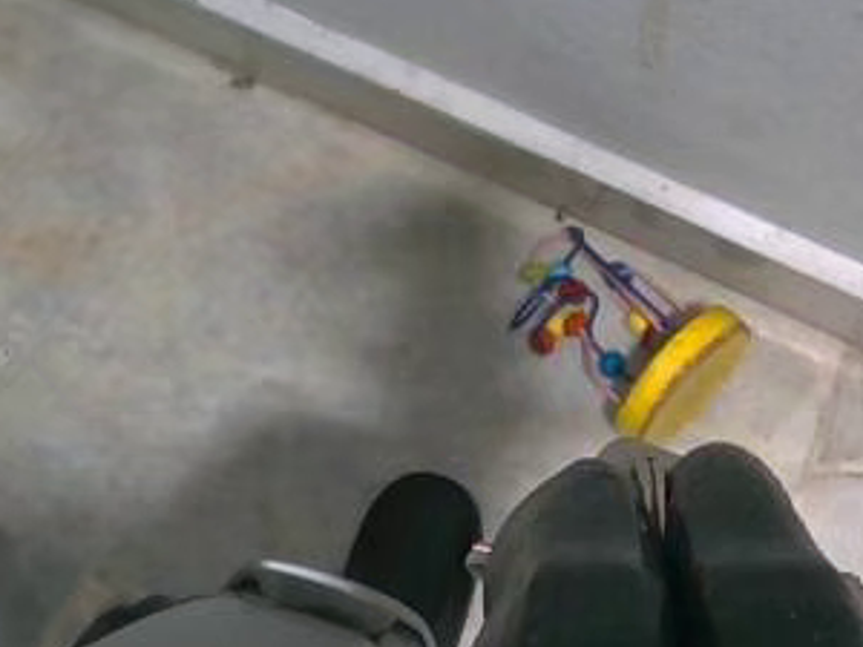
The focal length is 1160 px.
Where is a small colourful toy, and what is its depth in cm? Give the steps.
Pixel: (625, 326)
Endpoints: (523, 288), (716, 395)
Span in the image = sqrt((716 - 523)^2 + (395 - 288)^2) = 221 px
True span ≈ 12.4 cm
Depth = focal length * true span / span in the image = 1160 * 12.4 / 221 = 65.1 cm
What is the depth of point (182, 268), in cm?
66.3
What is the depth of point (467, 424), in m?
0.65
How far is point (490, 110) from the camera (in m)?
0.58
